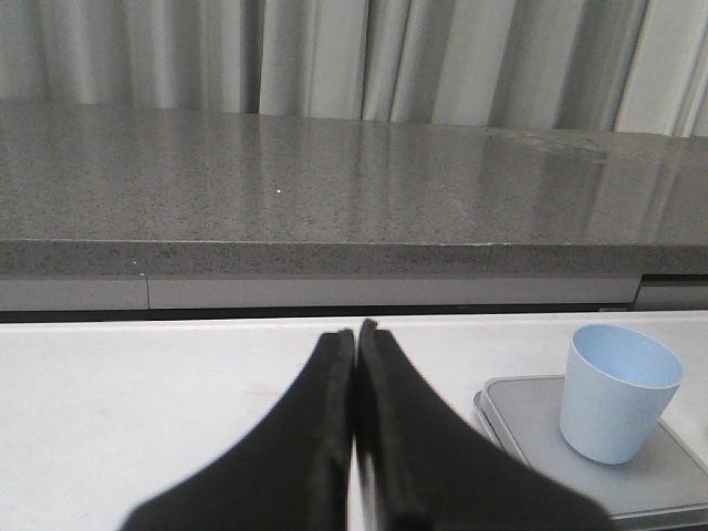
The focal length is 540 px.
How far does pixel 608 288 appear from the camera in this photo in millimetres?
682

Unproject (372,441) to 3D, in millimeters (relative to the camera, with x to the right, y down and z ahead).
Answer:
(3, 33, 90)

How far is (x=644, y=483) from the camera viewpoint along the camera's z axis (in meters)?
0.391

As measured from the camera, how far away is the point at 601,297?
68.7 cm

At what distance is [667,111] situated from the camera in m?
1.253

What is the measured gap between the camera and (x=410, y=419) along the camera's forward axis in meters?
0.080

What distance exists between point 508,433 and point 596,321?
300 mm

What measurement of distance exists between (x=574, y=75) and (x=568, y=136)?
0.154 meters

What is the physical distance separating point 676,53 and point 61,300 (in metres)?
1.281

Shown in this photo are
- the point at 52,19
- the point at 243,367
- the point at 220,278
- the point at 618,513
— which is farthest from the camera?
the point at 52,19

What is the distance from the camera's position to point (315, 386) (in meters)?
0.094

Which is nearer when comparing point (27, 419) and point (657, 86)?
point (27, 419)

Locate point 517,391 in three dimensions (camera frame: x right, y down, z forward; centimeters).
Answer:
(14.0, 13.0, 47.1)

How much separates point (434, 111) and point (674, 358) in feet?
3.023

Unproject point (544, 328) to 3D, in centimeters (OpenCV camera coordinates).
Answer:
(22.2, 10.2, 63.8)

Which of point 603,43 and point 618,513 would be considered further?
point 603,43

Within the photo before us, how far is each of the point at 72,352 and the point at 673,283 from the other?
700mm

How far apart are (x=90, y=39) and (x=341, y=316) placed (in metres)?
0.766

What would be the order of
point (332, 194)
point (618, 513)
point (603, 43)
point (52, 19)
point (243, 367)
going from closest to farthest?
point (618, 513), point (243, 367), point (332, 194), point (52, 19), point (603, 43)

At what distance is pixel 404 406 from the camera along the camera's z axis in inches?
3.34

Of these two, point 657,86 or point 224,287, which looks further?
point 657,86

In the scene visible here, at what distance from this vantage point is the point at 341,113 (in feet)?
3.787

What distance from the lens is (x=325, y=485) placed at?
64 millimetres
